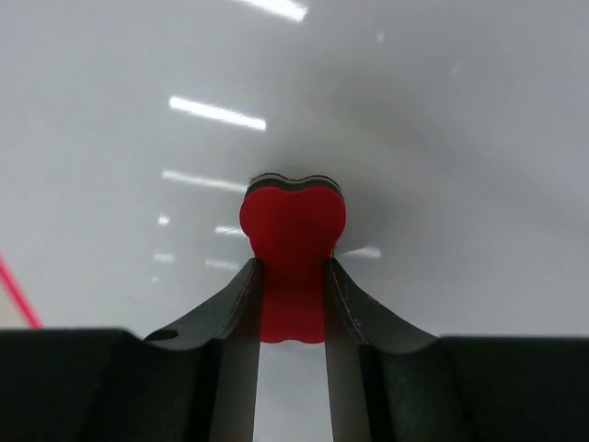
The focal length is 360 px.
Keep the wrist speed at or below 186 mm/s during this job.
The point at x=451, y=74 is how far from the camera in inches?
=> About 5.0 in.
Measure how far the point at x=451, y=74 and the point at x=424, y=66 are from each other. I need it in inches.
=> About 0.4 in.
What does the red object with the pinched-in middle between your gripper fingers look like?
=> A whiteboard eraser
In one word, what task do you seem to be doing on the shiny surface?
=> Wiping
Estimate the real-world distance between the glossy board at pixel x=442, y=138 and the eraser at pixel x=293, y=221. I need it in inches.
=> About 2.6 in.
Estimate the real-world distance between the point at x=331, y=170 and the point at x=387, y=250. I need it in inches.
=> About 1.8 in.
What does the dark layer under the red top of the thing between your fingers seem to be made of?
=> It seems to be made of felt or foam.
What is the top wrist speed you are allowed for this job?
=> 186 mm/s
